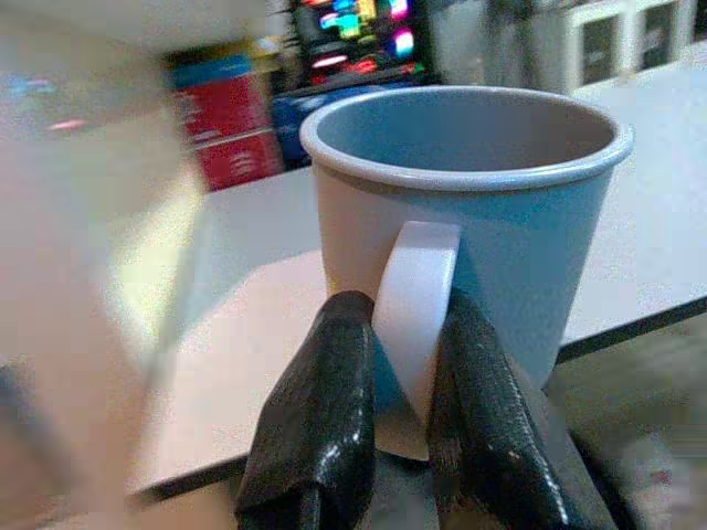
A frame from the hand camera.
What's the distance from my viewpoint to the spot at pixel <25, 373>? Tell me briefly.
About 327 millimetres.
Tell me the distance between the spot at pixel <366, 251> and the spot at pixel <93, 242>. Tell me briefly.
Approximately 274 millimetres.
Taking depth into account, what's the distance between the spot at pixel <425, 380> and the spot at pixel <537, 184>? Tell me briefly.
About 44 millimetres.
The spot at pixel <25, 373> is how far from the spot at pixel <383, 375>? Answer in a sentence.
I get 357 millimetres.
